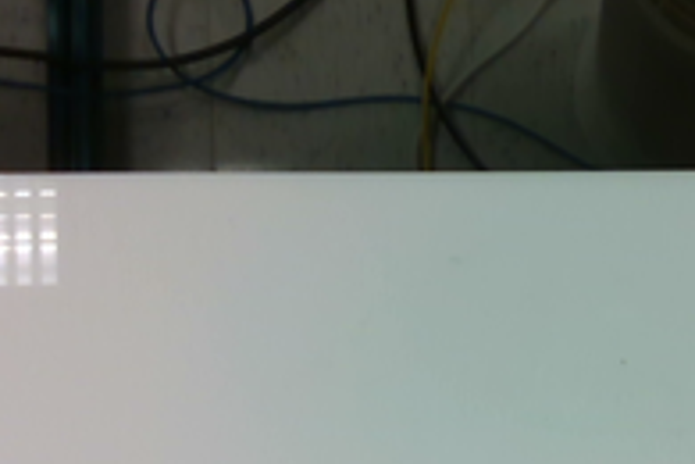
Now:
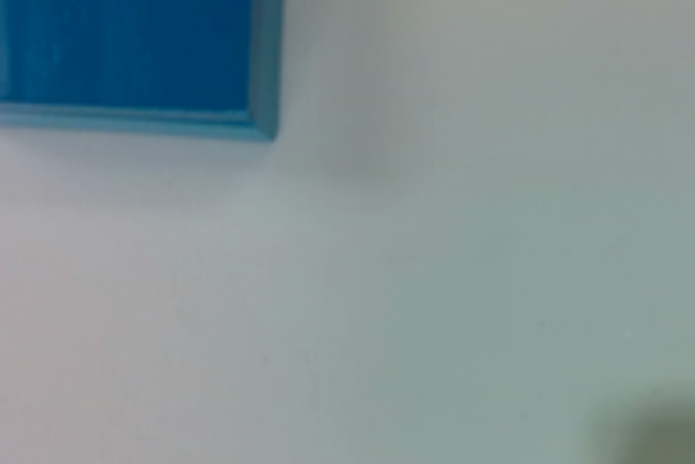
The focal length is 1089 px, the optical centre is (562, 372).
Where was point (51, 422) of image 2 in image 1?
out of view
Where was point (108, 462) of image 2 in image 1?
out of view
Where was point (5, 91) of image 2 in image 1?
out of view
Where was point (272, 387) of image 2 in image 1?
out of view
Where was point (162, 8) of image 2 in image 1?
out of view
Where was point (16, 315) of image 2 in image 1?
out of view
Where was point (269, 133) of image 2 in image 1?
out of view
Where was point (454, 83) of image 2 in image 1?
out of view
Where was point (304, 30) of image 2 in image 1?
out of view
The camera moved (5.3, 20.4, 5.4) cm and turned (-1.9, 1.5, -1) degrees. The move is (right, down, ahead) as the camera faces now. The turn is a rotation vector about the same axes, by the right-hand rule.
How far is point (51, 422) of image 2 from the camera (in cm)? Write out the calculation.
In image 1: out of view, so can't triangulate
Depth ≈ 25.1 cm
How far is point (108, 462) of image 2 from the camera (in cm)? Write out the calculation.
In image 1: out of view, so can't triangulate
Depth ≈ 25.2 cm
